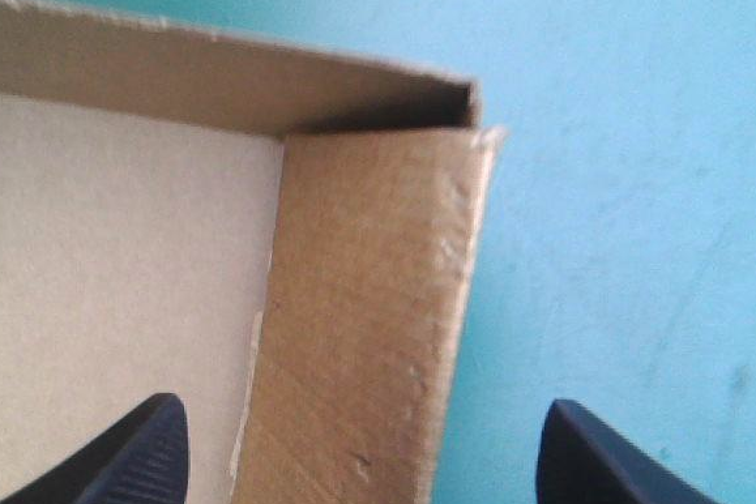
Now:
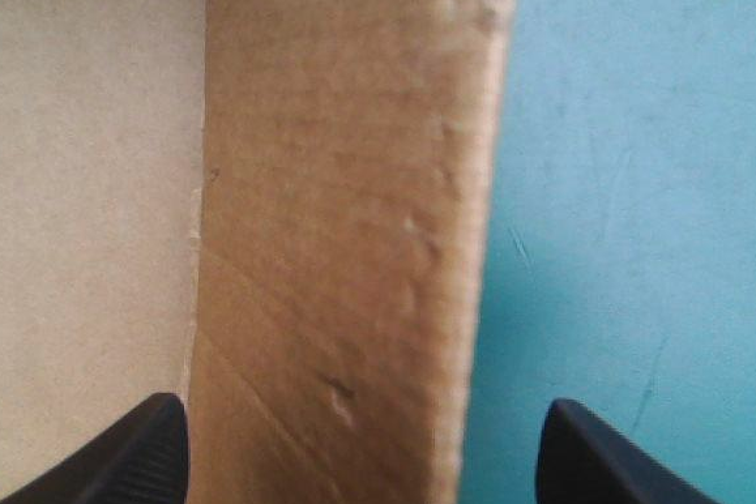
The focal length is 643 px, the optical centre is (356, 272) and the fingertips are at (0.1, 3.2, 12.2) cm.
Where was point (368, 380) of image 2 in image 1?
[381, 455]
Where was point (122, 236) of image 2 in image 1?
[186, 339]
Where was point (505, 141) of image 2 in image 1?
[473, 288]
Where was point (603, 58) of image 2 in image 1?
[544, 233]
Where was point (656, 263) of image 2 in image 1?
[573, 383]
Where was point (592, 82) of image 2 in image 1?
[535, 250]
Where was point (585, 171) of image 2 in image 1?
[527, 313]
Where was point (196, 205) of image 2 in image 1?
[257, 323]
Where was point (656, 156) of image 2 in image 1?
[577, 305]
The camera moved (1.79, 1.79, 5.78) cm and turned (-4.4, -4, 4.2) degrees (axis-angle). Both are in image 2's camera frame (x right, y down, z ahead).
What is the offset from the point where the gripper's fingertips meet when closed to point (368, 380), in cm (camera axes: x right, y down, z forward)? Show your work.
Match in image 1: (381, 455)
Lens distortion: small
With the camera's turn undone = (381, 455) rotated by (4.4, 4, -4.2) degrees = (437, 400)
Disparity in x = 437 - 368 = 69 px
Pixels from centre = 437 - 356 = 81 px
Depth = (focal length · move right - pixels from centre · move ahead) / disparity = (643 · 1.79 - 81 · 5.78) / 69 = (1150.97 - 468.18) / 69 = 682.79 / 69 = 9.9 cm
Right of the camera = (x - centre x) · depth / focal length = (368 - 356) · 9.9 / 643 = 0.2 cm
Down from the camera = (y - centre y) · depth / focal length = (380 - 272) · 9.9 / 643 = 1.7 cm
From the fingertips = (right, down, depth) - fingertips = (0.2, 1.7, 9.9) - (0.1, 3.2, 12.2) = (0.1, -1.5, -2.3) cm
Between the fingers? no
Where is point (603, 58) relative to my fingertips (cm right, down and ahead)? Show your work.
Match in image 1: (544, 233)
Lens distortion: small
With the camera's turn undone = (544, 233) rotated by (4.4, 4, -4.2) degrees = (590, 166)
Disparity in y = 166 - 58 = 108 px
Pixels from centre = 166 - 272 = -106 px
Depth = (focal length · move down - pixels from centre · move ahead) / disparity = (643 · 1.79 - (-106) · 5.78) / 108 = (1150.97 - (-612.68)) / 108 = 1763.65 / 108 = 16.3 cm
Right of the camera = (x - centre x) · depth / focal length = (603 - 356) · 16.3 / 643 = 6.3 cm
Down from the camera = (y - centre y) · depth / focal length = (58 - 272) · 16.3 / 643 = -5.4 cm
From the fingertips = (right, down, depth) - fingertips = (6.3, -5.4, 16.3) - (0.1, 3.2, 12.2) = (6.2, -8.6, 4.1) cm
Between the fingers? no
